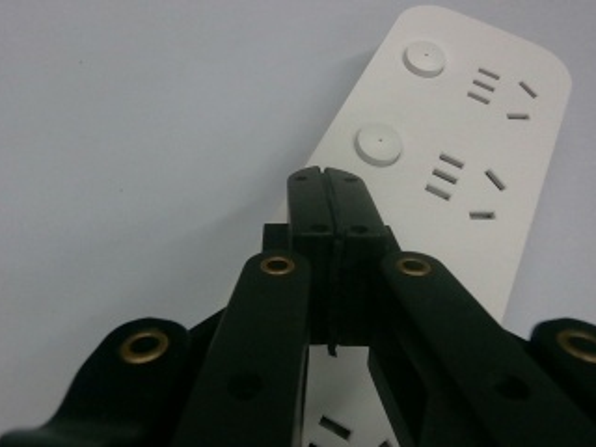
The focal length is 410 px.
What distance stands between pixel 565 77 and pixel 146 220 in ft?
0.528

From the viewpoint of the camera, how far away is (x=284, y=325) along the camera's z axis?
0.203ft

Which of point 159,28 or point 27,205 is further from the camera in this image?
point 159,28

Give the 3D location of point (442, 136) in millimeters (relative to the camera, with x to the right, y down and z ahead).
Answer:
(48, -29, 134)

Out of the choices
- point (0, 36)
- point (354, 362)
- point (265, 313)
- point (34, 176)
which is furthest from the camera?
point (0, 36)

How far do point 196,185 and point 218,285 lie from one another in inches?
1.58

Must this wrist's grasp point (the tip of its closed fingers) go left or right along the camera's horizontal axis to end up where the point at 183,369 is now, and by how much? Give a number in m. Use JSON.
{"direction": "left", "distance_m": 0.020}

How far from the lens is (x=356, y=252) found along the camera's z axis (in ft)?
0.269

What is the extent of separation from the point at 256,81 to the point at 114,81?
2.35 inches

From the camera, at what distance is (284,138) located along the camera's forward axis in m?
0.162

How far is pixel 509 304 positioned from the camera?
14.4 centimetres

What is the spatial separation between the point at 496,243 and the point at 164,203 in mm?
111

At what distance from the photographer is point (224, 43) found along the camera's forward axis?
18.2cm

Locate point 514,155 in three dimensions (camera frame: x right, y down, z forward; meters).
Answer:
(0.071, -0.022, 0.132)

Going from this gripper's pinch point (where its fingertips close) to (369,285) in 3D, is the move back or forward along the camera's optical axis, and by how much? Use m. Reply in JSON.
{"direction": "back", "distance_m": 0.025}

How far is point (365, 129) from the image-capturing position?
130mm

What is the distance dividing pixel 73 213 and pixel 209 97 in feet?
0.230

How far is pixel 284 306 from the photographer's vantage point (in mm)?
66

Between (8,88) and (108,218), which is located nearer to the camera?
(108,218)

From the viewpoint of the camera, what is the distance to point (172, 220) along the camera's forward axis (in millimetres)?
144

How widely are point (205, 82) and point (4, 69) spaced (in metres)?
0.085

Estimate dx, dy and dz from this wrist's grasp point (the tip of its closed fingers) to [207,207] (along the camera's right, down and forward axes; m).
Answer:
(-0.037, -0.001, 0.040)

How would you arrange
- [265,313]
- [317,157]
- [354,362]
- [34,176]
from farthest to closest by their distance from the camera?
[34,176], [317,157], [354,362], [265,313]

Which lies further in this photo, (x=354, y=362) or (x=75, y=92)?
(x=75, y=92)

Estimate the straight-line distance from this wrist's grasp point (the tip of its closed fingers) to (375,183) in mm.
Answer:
27

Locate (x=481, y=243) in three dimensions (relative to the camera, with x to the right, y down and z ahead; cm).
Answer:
(5.4, 0.6, 11.9)

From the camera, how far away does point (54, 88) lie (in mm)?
166
